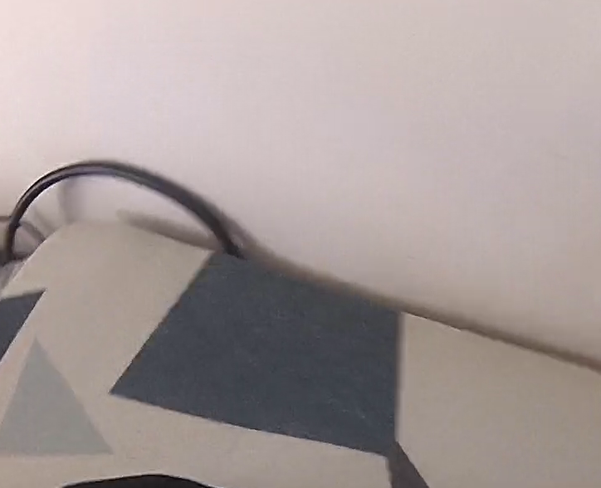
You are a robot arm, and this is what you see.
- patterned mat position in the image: (x=257, y=366)
